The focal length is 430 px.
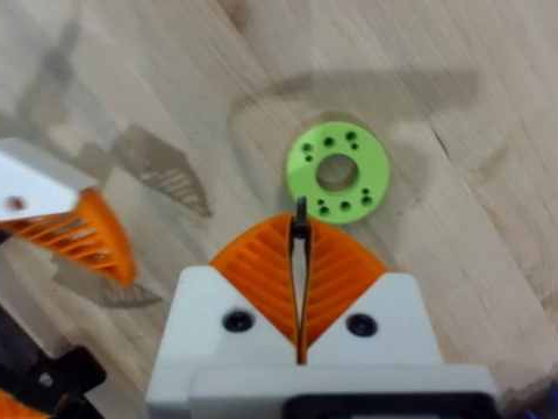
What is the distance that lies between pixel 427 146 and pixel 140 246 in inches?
11.16

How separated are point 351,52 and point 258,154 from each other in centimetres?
11.8

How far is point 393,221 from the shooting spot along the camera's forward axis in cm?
39.1

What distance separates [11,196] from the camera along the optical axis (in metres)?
0.22

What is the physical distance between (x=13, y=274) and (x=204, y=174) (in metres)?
0.22

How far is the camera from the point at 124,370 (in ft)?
1.48

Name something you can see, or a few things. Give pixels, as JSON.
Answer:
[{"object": "thin black screw", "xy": [298, 215]}, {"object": "green ring", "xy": [335, 172]}]

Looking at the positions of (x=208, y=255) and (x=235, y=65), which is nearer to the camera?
(x=235, y=65)

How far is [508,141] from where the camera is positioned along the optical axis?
36.7 cm

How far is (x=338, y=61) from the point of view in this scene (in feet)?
1.17

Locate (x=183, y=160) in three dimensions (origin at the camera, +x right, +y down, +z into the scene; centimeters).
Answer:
(-8.7, -4.5, 38.8)

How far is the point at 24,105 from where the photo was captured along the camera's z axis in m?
0.38

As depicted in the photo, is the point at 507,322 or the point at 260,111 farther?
the point at 507,322

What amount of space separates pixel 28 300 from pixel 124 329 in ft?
0.33

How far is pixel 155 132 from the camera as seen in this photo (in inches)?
15.07

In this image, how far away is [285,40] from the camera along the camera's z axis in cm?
35.6

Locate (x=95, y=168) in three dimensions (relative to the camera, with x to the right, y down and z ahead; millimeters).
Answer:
(-169, -38, 396)

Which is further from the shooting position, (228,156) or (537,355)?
(537,355)
